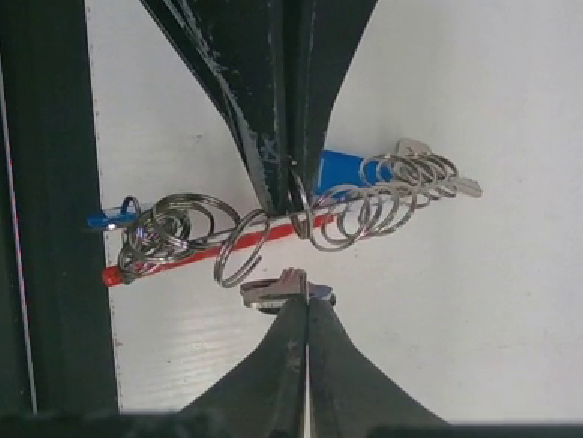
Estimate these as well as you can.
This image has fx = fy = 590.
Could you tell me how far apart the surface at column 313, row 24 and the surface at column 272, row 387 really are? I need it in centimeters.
around 7.0 centimeters
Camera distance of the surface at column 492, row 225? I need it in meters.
around 0.304 meters
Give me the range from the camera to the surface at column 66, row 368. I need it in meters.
around 0.258 meters
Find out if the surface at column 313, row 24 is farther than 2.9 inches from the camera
yep
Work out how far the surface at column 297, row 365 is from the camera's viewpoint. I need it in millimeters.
around 100 millimeters
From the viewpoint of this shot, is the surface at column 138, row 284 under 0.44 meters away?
yep
